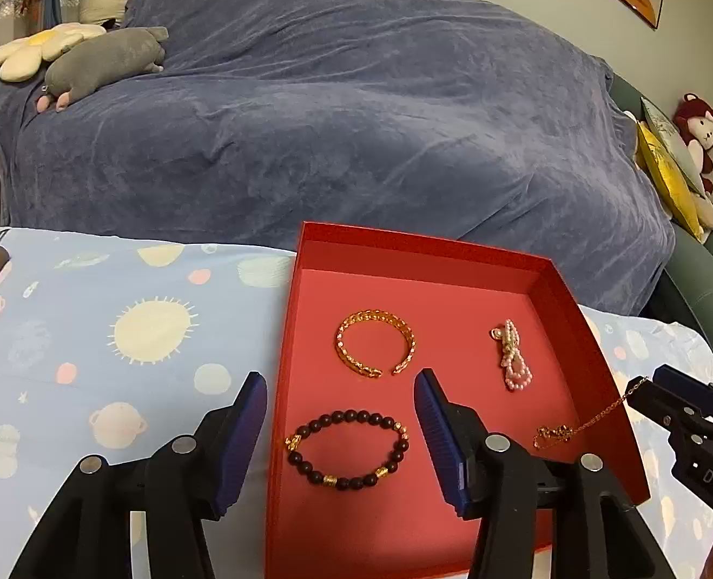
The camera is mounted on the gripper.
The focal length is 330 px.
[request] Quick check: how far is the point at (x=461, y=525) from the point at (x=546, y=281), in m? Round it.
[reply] ~0.24m
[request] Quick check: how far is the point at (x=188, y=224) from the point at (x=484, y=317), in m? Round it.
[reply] ~0.68m
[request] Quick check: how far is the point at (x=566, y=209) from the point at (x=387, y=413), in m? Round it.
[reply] ~0.77m
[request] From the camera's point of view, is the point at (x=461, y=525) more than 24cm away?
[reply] No
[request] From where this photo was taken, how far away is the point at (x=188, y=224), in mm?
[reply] ~705mm
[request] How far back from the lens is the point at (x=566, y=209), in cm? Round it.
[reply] ~71cm
